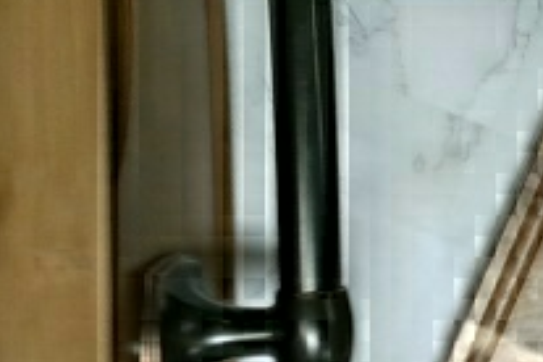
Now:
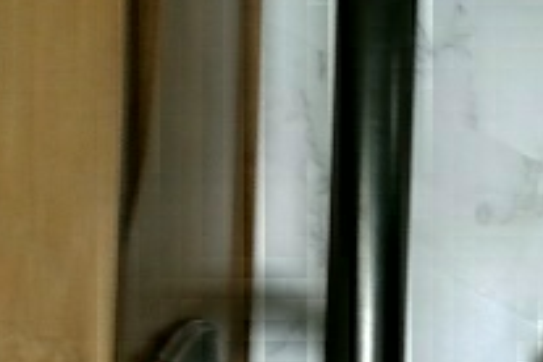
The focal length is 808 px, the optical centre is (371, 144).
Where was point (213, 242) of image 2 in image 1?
[195, 198]
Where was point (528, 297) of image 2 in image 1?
[460, 227]
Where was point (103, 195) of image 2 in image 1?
[93, 146]
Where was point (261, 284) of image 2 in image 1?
[242, 236]
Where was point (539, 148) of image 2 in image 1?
[458, 104]
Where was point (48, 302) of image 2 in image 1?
[61, 226]
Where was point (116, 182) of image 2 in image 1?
[101, 136]
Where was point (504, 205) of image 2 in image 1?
[434, 154]
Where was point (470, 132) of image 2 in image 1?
[401, 97]
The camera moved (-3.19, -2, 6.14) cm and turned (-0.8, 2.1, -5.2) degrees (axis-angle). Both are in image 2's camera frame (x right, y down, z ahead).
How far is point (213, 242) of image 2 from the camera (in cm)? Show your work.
Match in image 1: (195, 198)
Lens distortion: small
Corrected for the turn = (195, 198) rotated by (0.8, -2.1, 5.2) degrees = (160, 169)
Parallax in y = 169 - 242 = -73 px
Pixels from centre = 169 - 144 = 25 px
Depth = (focal length × move down - pixels from centre × move ahead) / parallax = (808 × (-2) - 25 × 6.14) / (-73) = (-1616 - 153.5) / (-73) = -1769.5 / (-73) = 24.2 cm
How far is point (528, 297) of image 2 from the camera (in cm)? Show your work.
Match in image 1: (460, 227)
Lens distortion: small
Corrected for the turn = (460, 227) rotated by (0.8, -2.1, 5.2) degrees = (423, 222)
Parallax in x = 423 - 528 = -105 px
Pixels from centre = 423 - 371 = 52 px
Depth = (focal length × move right - pixels from centre × move ahead) / parallax = (808 × (-3.19) - 52 × 6.14) / (-105) = (-2577.52 - 319.28) / (-105) = -2896.8 / (-105) = 27.6 cm
